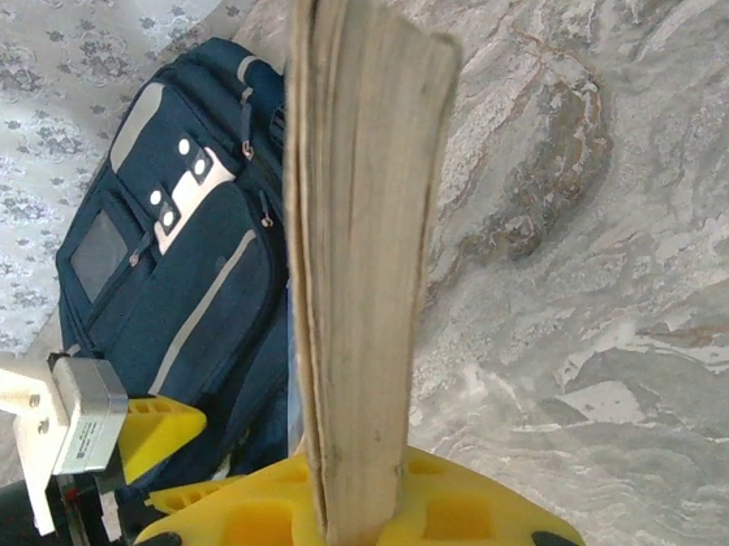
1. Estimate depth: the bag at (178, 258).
17.0 inches
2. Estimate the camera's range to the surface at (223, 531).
2.5 inches
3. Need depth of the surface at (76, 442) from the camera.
8.7 inches
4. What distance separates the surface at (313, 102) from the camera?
2.1 inches
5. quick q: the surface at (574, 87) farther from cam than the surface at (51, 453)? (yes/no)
Yes
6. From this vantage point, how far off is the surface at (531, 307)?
10.8 inches
